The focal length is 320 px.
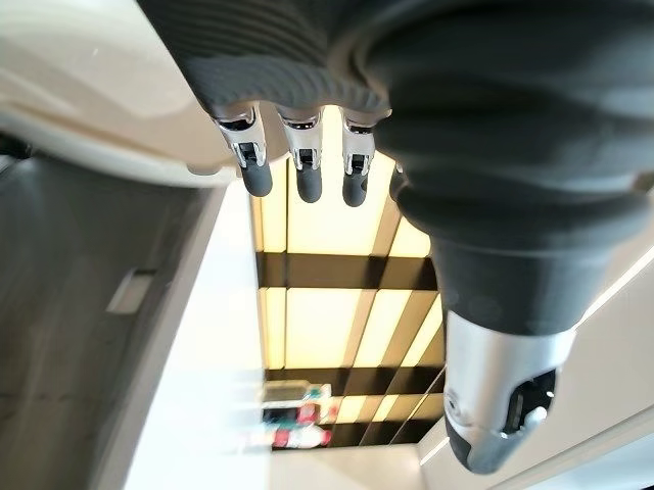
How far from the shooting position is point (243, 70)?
3.10 inches

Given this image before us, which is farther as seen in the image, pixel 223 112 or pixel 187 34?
pixel 223 112

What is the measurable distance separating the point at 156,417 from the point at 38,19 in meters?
0.279

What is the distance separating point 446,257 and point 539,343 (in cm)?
2.4

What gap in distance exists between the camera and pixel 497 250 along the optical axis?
2.21 inches

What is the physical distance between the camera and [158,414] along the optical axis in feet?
0.770

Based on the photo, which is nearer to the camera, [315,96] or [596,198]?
[596,198]

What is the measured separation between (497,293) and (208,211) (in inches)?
15.36

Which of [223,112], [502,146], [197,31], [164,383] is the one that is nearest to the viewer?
[502,146]

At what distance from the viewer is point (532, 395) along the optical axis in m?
0.069

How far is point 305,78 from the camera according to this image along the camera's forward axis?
7.7cm

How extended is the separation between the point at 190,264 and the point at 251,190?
18.4cm

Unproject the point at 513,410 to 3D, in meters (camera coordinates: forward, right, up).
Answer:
(0.071, 0.040, -0.033)

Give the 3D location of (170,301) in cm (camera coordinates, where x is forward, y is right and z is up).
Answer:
(29.1, -14.9, -3.5)

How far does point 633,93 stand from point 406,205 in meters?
0.036

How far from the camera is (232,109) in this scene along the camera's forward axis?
10.6 centimetres

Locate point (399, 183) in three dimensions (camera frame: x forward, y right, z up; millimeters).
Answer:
(72, 15, 18)

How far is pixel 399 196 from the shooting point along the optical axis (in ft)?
0.223

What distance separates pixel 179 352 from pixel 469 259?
0.903 ft

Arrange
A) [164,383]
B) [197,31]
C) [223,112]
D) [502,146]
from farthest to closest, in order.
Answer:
[164,383] → [223,112] → [197,31] → [502,146]

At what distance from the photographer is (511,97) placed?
1.78 inches

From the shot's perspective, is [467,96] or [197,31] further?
[197,31]

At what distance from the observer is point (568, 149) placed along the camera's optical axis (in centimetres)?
4.5
